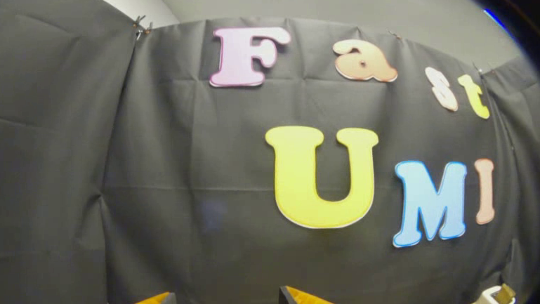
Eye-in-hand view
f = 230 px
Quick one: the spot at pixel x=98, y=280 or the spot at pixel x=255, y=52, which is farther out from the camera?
That's the spot at pixel x=255, y=52.
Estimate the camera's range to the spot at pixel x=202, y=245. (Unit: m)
0.563 m.
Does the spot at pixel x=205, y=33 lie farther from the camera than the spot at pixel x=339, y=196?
Yes.
